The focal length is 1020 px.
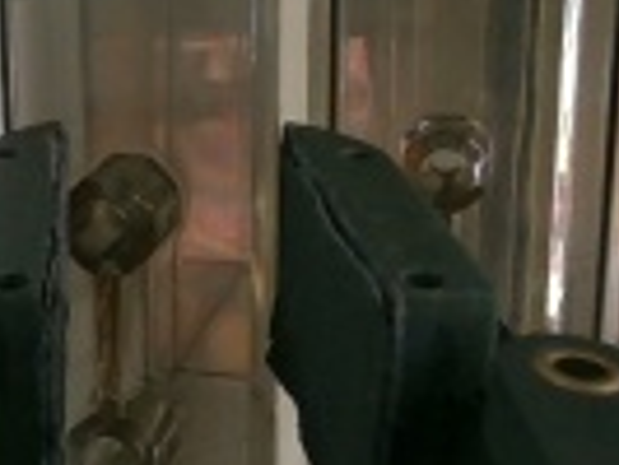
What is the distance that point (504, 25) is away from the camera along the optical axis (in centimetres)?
13.3

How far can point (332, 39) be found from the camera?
0.136 meters

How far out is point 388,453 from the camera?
8.0 cm

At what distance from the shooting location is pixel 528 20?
132mm

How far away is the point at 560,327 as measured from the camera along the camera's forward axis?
130mm

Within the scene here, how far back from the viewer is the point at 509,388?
0.072 meters

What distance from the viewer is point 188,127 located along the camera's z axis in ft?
0.324

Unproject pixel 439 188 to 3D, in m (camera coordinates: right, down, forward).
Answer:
(0.015, -0.006, 0.131)

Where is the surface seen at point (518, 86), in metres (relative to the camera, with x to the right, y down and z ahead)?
(0.025, -0.019, 0.135)

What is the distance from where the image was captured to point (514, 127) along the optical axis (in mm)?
136

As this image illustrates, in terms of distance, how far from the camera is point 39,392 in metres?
0.073

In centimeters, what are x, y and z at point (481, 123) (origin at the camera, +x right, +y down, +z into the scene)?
(2.1, -1.4, 13.7)
